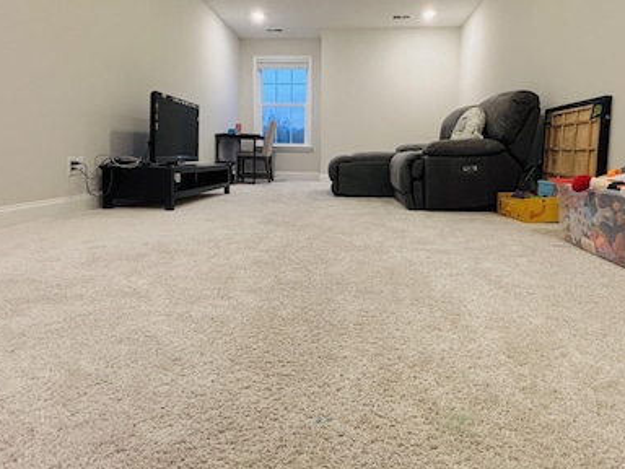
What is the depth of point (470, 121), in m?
3.381
